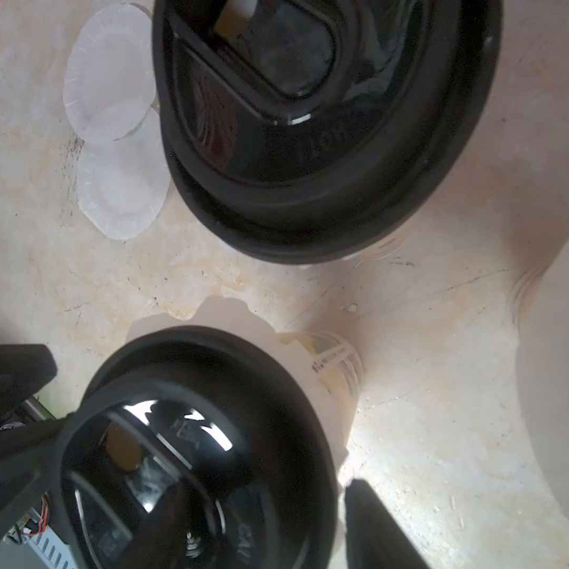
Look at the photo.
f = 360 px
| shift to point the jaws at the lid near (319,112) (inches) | 0.5 right and 3.5 up |
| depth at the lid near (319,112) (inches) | 3.1 |
